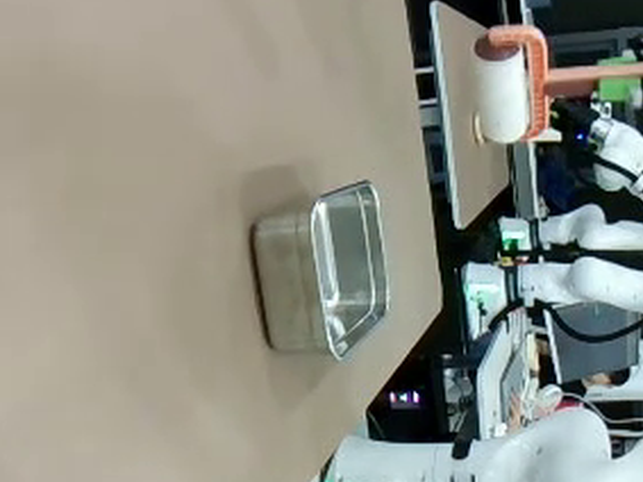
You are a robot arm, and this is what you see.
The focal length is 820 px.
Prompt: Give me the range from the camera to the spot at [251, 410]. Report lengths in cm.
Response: 60 cm

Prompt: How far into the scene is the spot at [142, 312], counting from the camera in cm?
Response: 48 cm

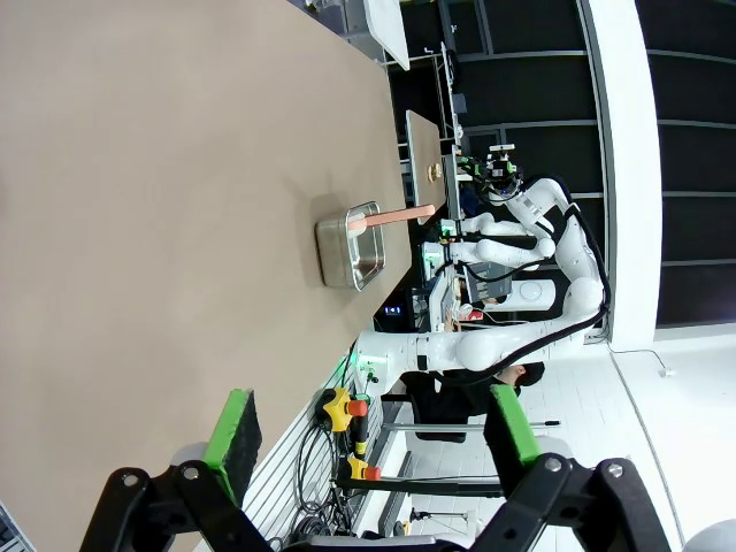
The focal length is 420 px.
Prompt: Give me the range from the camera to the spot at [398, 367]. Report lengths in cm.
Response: 115 cm

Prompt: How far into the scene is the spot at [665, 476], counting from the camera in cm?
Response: 211 cm

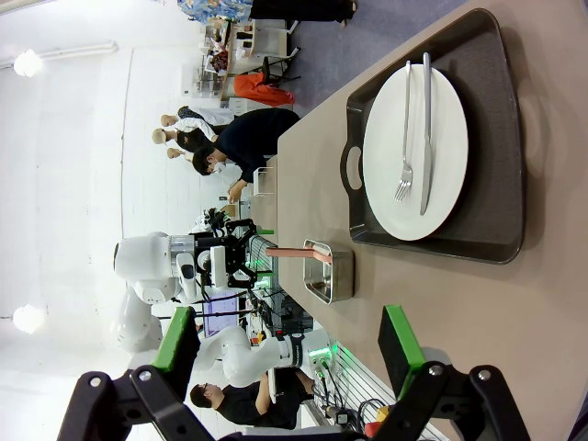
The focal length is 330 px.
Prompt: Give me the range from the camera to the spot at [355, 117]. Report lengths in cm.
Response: 63 cm

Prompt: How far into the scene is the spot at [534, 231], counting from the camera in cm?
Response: 29 cm

